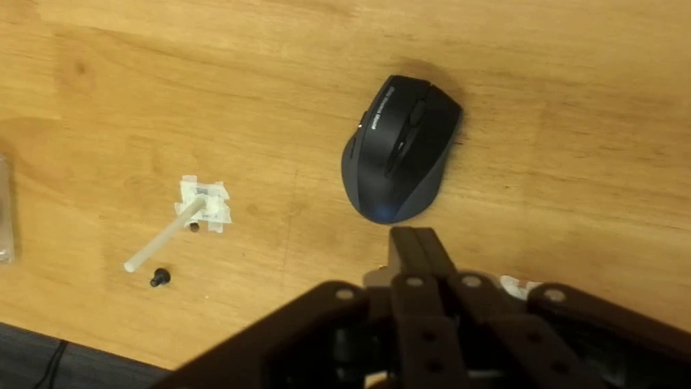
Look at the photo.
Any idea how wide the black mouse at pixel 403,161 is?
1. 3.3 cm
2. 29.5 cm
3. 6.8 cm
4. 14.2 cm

3.

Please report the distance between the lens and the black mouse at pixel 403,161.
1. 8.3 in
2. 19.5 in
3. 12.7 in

3.

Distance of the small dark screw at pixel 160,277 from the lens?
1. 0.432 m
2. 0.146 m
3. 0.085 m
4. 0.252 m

1.

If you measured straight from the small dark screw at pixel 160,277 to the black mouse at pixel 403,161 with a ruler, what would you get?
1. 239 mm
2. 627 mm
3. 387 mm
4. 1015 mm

1.

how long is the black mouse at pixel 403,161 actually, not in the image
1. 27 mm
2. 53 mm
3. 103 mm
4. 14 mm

3.

